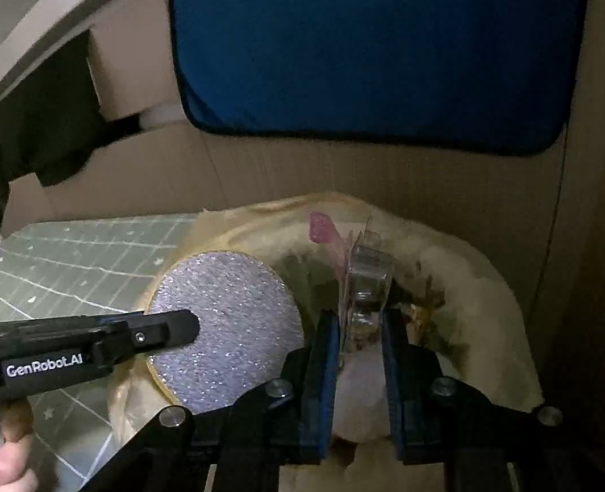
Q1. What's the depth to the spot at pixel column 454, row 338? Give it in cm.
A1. about 18.3 cm

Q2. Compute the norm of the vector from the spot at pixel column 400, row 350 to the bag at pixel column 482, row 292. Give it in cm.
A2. about 12.5 cm

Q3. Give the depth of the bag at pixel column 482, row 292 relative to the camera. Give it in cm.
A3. about 19.1 cm

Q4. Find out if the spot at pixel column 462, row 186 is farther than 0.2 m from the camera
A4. yes

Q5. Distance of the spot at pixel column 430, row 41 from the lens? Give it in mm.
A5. about 227 mm

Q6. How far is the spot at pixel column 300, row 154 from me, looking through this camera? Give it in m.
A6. about 0.339 m

